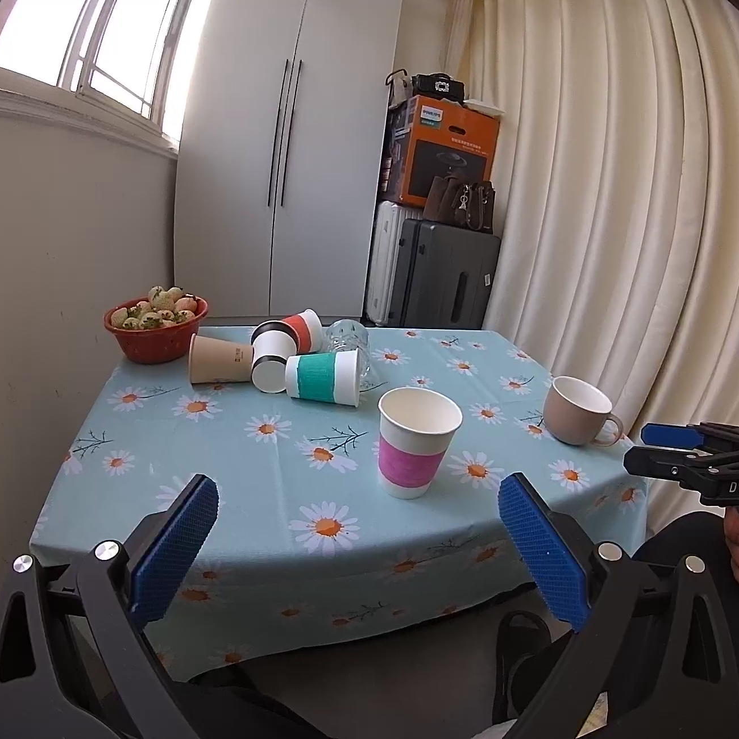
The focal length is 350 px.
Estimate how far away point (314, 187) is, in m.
1.514
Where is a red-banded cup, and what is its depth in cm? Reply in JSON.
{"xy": [297, 328], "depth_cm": 54.0}
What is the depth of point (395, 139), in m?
1.394
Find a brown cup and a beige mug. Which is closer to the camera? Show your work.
Brown cup: at (220, 360), depth ≈ 44.6 cm
Beige mug: at (581, 411), depth ≈ 39.7 cm
Comparison: 39.7 < 44.6
Closer to the camera: beige mug
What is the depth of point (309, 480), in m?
0.341
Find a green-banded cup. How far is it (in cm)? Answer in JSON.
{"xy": [323, 378], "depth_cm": 43.3}
